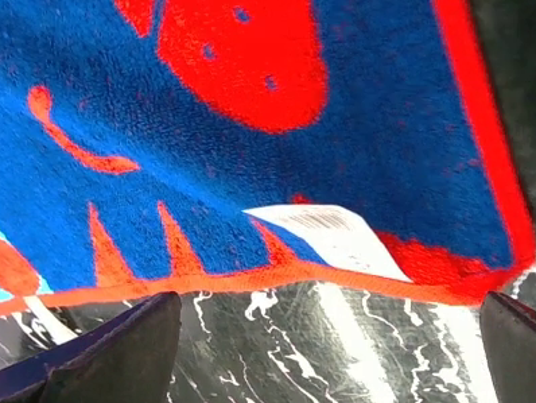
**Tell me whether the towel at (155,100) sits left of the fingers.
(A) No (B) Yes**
(B) Yes

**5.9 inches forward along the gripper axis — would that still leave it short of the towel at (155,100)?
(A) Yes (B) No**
(B) No

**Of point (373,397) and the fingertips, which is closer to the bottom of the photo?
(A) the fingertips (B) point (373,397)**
(B) point (373,397)

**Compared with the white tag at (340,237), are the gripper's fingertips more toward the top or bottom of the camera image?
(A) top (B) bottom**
(B) bottom

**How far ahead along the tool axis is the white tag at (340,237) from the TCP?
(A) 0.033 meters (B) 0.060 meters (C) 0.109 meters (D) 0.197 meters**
(A) 0.033 meters

